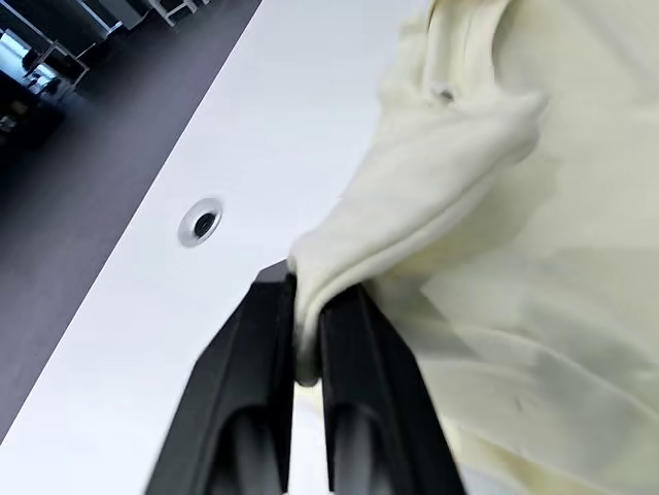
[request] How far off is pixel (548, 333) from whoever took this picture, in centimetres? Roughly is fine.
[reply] 15 cm
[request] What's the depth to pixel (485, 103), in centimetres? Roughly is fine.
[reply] 18 cm
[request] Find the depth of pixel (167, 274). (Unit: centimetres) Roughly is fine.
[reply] 34 cm
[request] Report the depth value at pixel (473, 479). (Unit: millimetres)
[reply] 145 mm
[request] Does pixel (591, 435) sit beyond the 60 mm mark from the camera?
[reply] yes
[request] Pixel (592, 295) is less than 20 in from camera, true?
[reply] yes
